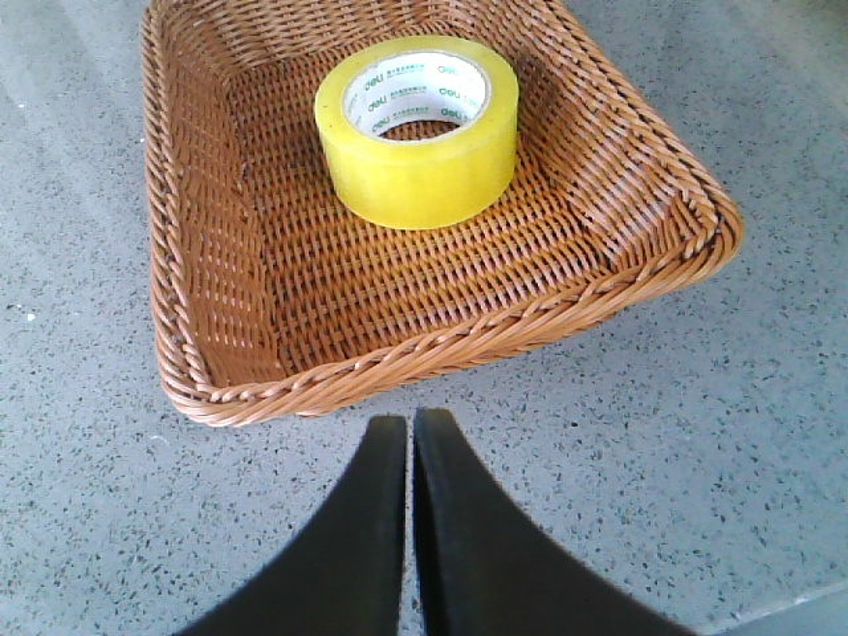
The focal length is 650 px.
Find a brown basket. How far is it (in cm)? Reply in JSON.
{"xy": [296, 305], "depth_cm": 32.9}
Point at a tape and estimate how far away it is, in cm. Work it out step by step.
Position in the image: (422, 184)
Endpoints: (319, 132), (516, 132)
Apparent size = 516 − 319 = 197 px
Real size ≈ 10.1 cm
Depth = focal length × real size / apparent size = 650 × 10.1 / 197 = 33.3 cm
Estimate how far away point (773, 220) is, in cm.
34.6
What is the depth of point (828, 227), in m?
0.340
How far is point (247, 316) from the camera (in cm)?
31.1
